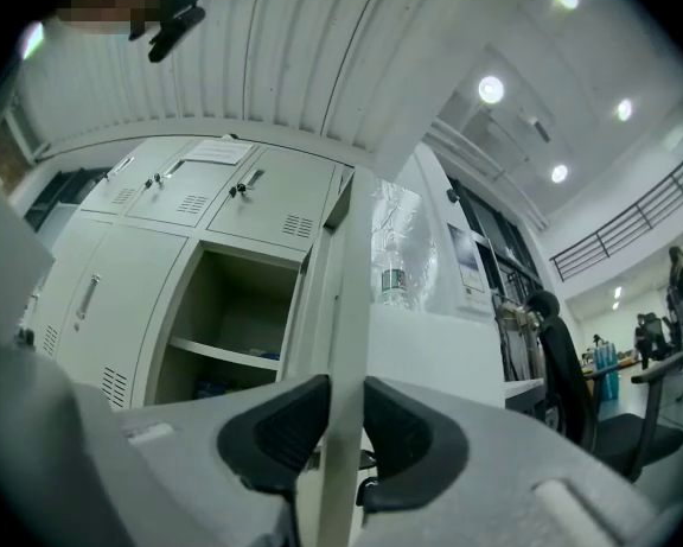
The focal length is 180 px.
depth of pixel x=444, y=370 ... 316 mm.
depth reading for pixel x=330, y=123 ... 1353 mm.
pixel x=307, y=191 camera range ... 522 mm.
lens-to-pixel x=500, y=177 distance ... 3083 mm.
pixel x=321, y=392 depth (from camera) ... 93 mm.
depth reading for pixel x=448, y=368 ... 322 mm.
Euclidean distance pixel x=428, y=281 to pixel x=444, y=370 ... 335 mm.
pixel x=428, y=281 depth from viewpoint ... 586 mm.
